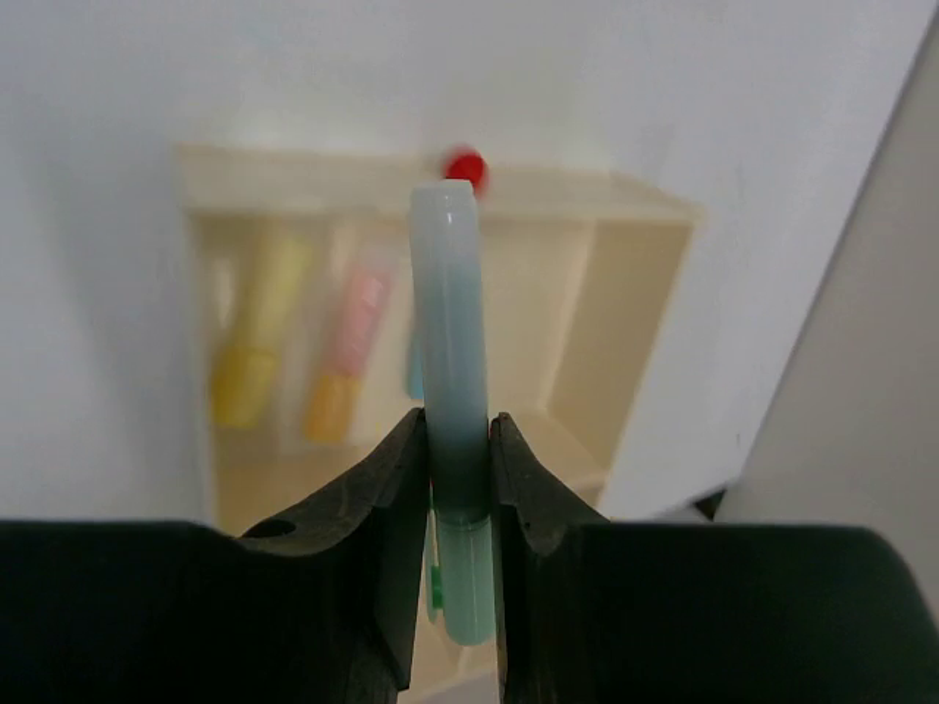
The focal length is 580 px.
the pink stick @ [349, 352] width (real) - 0.9 inches.
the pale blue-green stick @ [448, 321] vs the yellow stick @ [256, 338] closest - The pale blue-green stick.
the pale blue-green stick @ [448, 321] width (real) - 0.5 inches.
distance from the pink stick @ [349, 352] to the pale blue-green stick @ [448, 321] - 7.6 inches.
